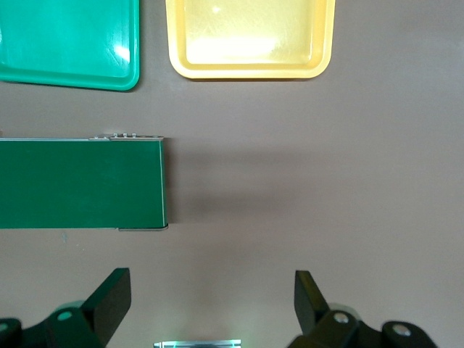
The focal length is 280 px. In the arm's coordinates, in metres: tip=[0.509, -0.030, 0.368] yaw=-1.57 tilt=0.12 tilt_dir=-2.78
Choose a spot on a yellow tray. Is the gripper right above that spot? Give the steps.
Yellow tray: at (221, 39)
Where the gripper would land: (217, 161)
Offset right in the image ≈ 0.013 m
Offset up in the image ≈ 0.210 m
Image right, in the arm's axes = (cos(yaw), sin(yaw)) = (cos(-1.57), sin(-1.57)) = (0.001, -1.000)
Image up, in the arm's axes = (-sin(yaw), cos(yaw)) = (1.000, 0.001)
Move = offset right × image right + offset up × image up = 0.013 × (0.001, -1.000) + 0.210 × (1.000, 0.001) = (0.210, -0.013) m
New position = tip + move = (0.509, -0.030) + (0.210, -0.013) = (0.719, -0.043) m
Length of the move = √(0.210² + (-0.013)²) = 0.210 m
Lined up (within 0.02 m)? 0.210 ≥ 0.02, so no
